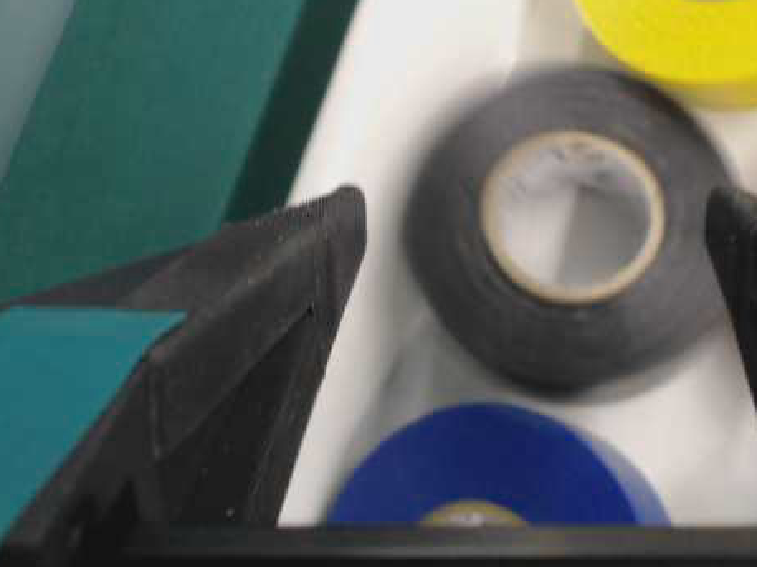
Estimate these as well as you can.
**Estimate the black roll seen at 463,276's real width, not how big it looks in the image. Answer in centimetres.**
7.0

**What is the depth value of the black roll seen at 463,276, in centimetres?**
22.8

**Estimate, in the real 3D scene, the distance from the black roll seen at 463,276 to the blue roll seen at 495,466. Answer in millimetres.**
45

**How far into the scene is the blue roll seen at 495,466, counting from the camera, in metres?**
0.198

